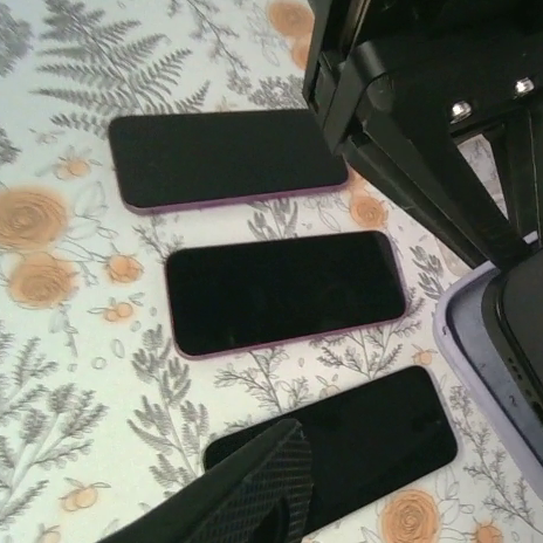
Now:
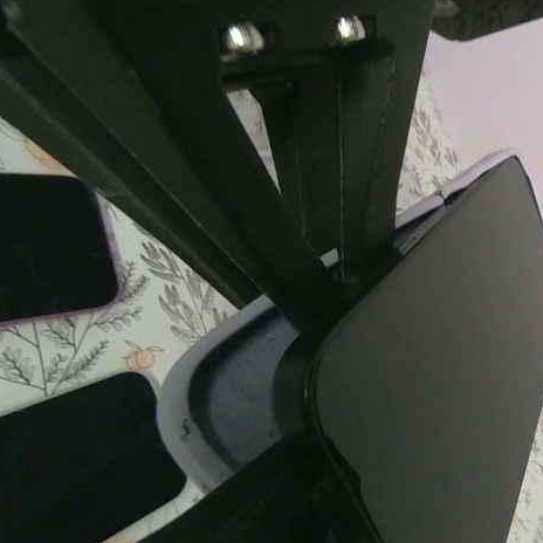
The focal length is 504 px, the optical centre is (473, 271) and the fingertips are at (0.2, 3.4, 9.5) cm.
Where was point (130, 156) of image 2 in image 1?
[413, 183]
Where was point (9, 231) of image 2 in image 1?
[344, 270]
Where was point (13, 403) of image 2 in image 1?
[352, 382]
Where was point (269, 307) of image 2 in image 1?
[491, 268]
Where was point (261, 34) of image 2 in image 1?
[469, 104]
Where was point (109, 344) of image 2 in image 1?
[403, 346]
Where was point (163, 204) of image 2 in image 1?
[431, 208]
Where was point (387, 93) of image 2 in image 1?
out of view
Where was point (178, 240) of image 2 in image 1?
[440, 230]
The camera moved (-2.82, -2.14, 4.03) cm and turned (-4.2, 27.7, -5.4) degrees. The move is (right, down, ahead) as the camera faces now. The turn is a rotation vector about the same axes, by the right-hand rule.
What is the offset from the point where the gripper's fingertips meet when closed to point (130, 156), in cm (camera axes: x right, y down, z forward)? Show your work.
Match in image 1: (413, 183)
Lens distortion: small
Without the rotation = (413, 183) rotated by (4.2, -27.7, 5.4) degrees = (137, 102)
Parallax in y = 102 - 156 = -54 px
Pixels from centre = 102 - 271 = -169 px
Depth = (focal length * move down - pixels from centre * move ahead) / parallax = (504 * (-2.14) - (-169) * 4.03) / (-54) = (-1078.56 - (-681.07)) / (-54) = -397.49 / (-54) = 7.4 cm
Right of the camera = (x - centre x) * depth / focal length = (130 - 473) * 7.4 / 504 = -5.0 cm
Down from the camera = (y - centre y) * depth / focal length = (156 - 271) * 7.4 / 504 = -1.7 cm
Offset = (right, down, depth) - fingertips = (-5.0, -1.7, 7.4) - (0.2, 3.4, 9.5) = (-5.2, -5.1, -2.1) cm
Between the fingers? no
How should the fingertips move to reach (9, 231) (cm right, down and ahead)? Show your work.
Match in image 1: (344, 270)
Lens distortion: small
Without the rotation = (344, 270) rotated by (4.2, -27.7, 5.4) degrees = (20, 196)
Parallax in y = 196 - 231 = -35 px
Pixels from centre = 196 - 271 = -75 px
Depth = (focal length * move down - pixels from centre * move ahead) / parallax = (504 * (-2.14) - (-75) * 4.03) / (-35) = (-1078.56 - (-302.25)) / (-35) = -776.31 / (-35) = 22.2 cm
Right of the camera: about -20.7 cm
Down from the camera: about -1.8 cm
Offset = (right, down, depth) - fingertips = (-20.7, -1.8, 22.2) - (0.2, 3.4, 9.5) = (-20.9, -5.2, 12.7) cm
Between the fingers? no
